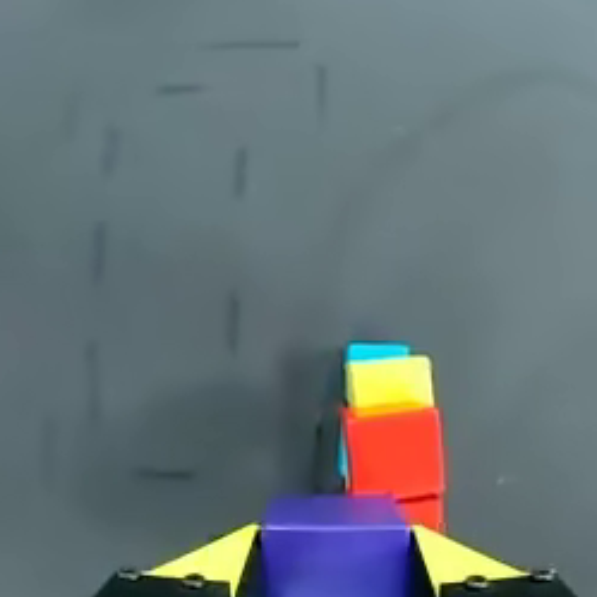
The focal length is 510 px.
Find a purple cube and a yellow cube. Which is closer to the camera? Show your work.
Purple cube: at (334, 547), depth ≈ 9.9 cm
Yellow cube: at (387, 384), depth ≈ 19.4 cm
Depths: 9.9 < 19.4
Closer: purple cube
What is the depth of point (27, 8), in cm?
27.2
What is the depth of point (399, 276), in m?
0.286
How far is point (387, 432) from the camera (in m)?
0.164
